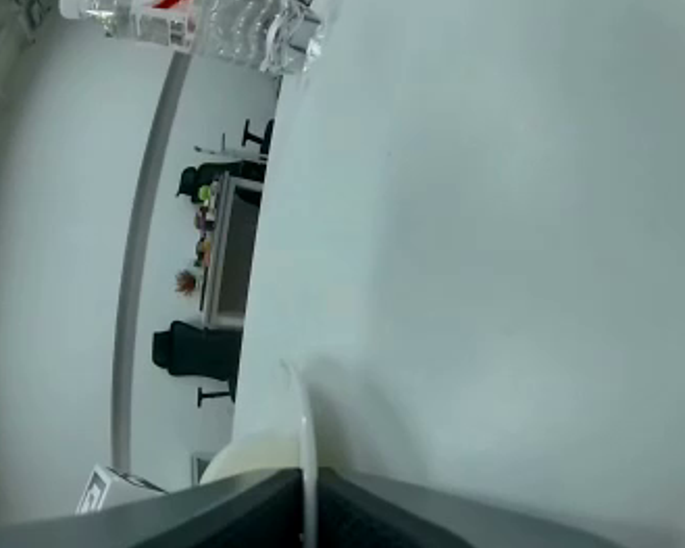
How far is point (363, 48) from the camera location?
172 millimetres

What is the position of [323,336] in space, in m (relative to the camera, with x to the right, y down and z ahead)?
(-0.010, 0.034, 0.167)

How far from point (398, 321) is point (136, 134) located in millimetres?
3068

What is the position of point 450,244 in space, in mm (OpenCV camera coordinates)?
(34, -9, 97)

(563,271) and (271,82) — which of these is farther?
(271,82)

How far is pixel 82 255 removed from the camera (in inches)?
79.91

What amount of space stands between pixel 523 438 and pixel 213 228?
2.222 m

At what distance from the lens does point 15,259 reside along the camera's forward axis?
5.770 feet

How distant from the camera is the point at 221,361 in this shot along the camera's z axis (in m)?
2.321

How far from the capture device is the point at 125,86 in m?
2.261

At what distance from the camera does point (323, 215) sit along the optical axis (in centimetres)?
19.2

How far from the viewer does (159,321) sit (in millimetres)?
2331

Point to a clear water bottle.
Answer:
[182, 7]

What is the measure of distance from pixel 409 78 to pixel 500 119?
6.1 cm

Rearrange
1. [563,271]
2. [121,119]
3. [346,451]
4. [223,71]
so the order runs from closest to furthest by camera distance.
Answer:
[563,271], [346,451], [121,119], [223,71]

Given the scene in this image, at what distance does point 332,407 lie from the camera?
0.478 feet

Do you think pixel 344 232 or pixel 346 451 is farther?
pixel 344 232

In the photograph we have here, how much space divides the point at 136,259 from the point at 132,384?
1061mm
